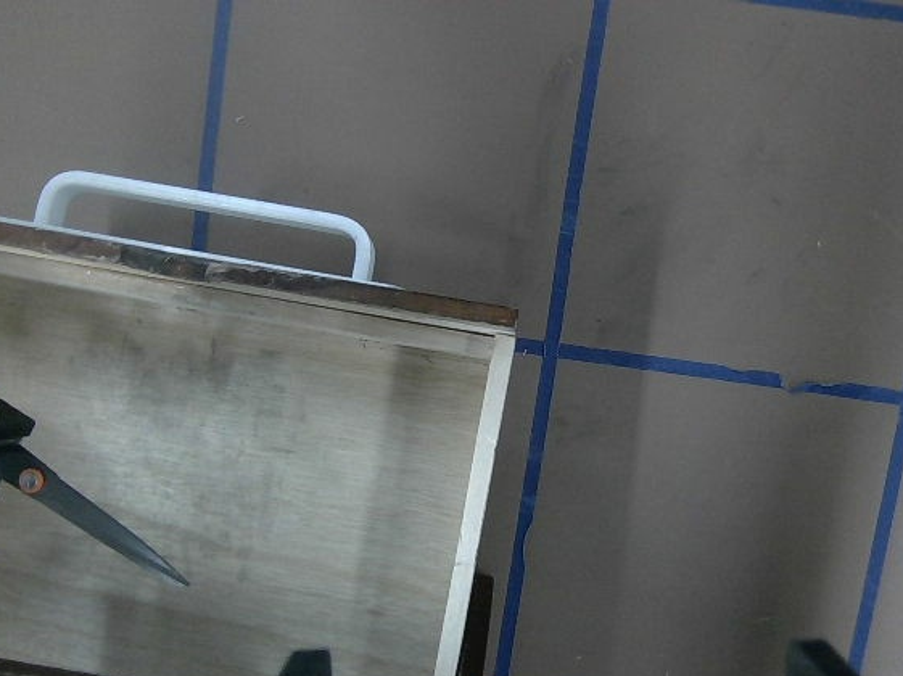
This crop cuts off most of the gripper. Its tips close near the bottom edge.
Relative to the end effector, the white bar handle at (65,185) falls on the left.
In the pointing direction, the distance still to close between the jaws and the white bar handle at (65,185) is 213 mm.
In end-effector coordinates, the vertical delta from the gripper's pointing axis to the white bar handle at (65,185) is 134 mm up.
